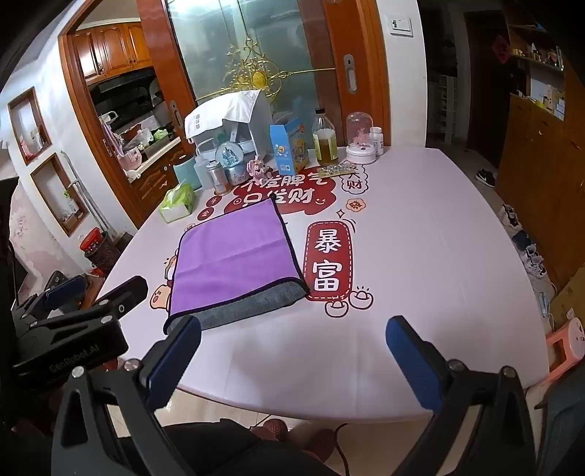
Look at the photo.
Operator: dist point (465, 337) to point (158, 248) (m)? Number only.
Robot: 0.778
Operator: Determine the distance from point (240, 193) to point (163, 310). In m, please. Number only.
Robot: 0.433
Operator: Any idea how far point (231, 273) is from point (448, 130) (m)? Number only.
Robot: 3.513
Operator: What's farther from the viewpoint: point (231, 273) or point (263, 135)?
Robot: point (263, 135)
Operator: Range to point (163, 310) (m)? Number only.
Robot: 0.427
Operator: How far does point (465, 337) lie from the point of view of this shot (m)? Number only.
Robot: 0.270
Operator: What is the depth value of point (448, 130) (m)? Number only.
Robot: 2.320
Operator: What depth does the camera see point (240, 193) at (m)? Number only.
Robot: 0.696
